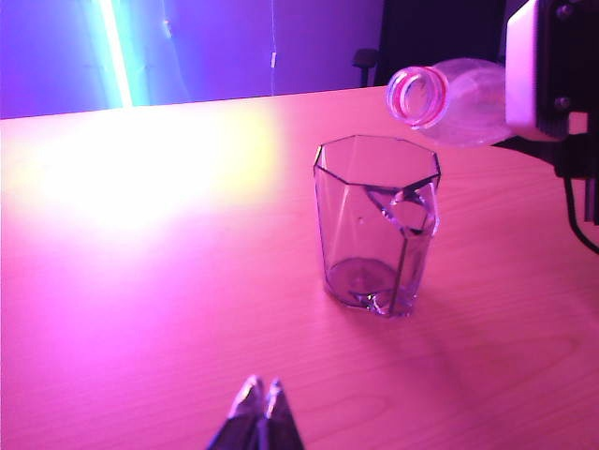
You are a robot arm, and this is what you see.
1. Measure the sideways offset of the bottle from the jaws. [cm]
9.5 centimeters to the right
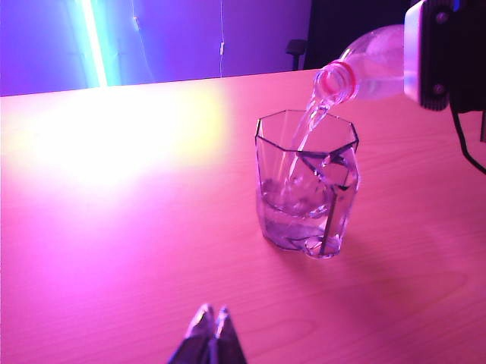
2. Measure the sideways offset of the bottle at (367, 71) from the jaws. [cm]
10.3 centimeters to the right
